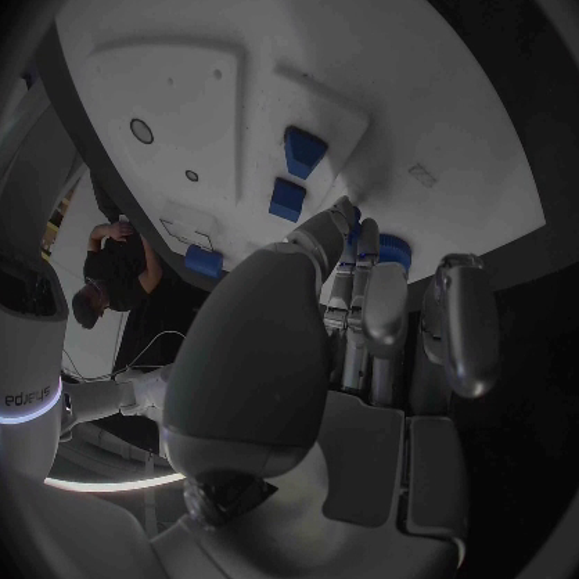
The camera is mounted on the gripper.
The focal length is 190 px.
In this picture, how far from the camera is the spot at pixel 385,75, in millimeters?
56 millimeters

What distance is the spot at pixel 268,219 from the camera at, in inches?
7 inches

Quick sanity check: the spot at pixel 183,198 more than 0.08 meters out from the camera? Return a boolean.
True

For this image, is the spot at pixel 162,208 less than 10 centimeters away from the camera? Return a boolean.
False

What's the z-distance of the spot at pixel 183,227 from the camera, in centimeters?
21 centimeters

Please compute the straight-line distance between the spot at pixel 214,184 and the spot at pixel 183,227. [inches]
4 inches

